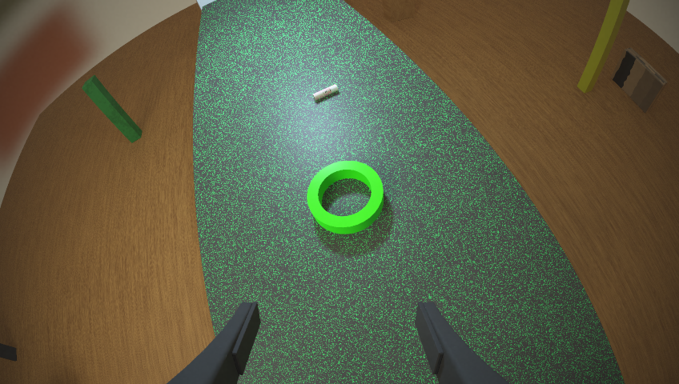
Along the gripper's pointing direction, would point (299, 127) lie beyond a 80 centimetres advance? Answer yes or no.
no

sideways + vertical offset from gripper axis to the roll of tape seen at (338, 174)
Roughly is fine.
right 0 centimetres and up 1 centimetre

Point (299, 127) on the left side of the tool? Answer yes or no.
yes

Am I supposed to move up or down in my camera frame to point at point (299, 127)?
up

